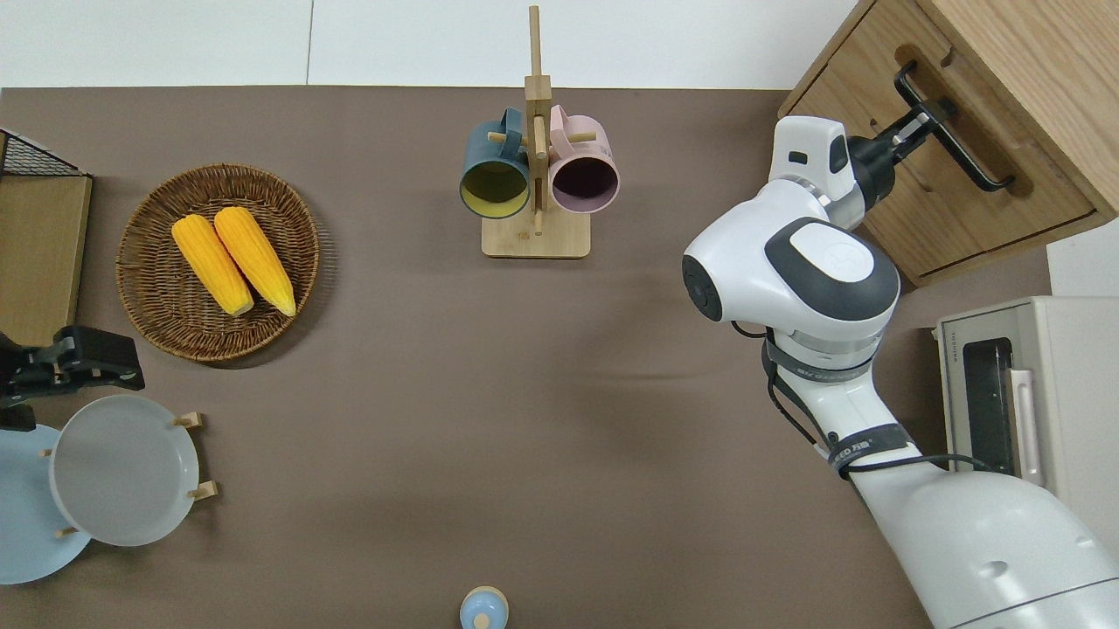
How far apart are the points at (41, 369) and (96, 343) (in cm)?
3.6
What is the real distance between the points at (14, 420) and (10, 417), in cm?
0.5
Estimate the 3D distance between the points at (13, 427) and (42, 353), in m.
0.117
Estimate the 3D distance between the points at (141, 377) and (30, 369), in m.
0.092
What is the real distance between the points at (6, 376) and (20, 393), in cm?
3.3
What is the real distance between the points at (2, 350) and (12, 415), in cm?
13.4
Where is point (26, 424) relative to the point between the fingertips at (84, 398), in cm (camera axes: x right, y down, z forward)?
-3.7, 1.9, -1.4
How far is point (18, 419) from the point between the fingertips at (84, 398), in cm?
4.5
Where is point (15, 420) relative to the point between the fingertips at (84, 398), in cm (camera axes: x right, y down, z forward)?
-3.7, 1.4, -2.4
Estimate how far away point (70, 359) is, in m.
0.424
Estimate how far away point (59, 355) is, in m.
0.427
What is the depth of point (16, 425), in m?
0.493
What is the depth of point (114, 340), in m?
0.466
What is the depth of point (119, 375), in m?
0.482
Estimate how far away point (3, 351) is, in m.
0.401
